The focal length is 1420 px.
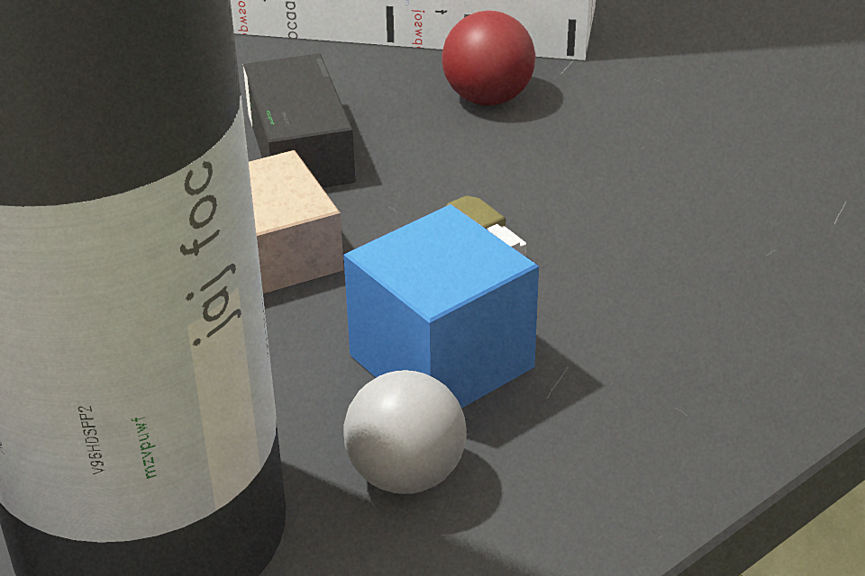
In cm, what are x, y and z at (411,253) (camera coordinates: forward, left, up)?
(49.2, 0.7, 1.2)

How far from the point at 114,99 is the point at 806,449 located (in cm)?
27.4

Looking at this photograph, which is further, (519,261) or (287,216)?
(287,216)

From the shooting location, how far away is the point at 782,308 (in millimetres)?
541

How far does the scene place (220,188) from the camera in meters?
0.36

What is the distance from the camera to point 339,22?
2.302 feet

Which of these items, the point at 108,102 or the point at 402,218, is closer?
the point at 108,102

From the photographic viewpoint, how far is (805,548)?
50.83 inches

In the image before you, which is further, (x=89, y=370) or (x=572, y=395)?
(x=572, y=395)

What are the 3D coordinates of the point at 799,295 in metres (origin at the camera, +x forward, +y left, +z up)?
(0.547, -0.141, -0.003)

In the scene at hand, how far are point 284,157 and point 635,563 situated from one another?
0.744 feet

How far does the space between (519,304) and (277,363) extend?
0.309ft

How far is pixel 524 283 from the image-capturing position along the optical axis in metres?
0.49

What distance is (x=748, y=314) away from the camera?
0.54m

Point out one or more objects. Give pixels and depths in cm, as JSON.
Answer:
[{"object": "box", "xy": [301, 116], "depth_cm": 60.1}, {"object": "ball", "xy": [405, 432], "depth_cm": 44.2}]

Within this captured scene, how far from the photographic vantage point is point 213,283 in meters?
0.37

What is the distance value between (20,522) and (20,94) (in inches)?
5.88

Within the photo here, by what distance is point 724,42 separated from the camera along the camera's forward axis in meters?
0.70
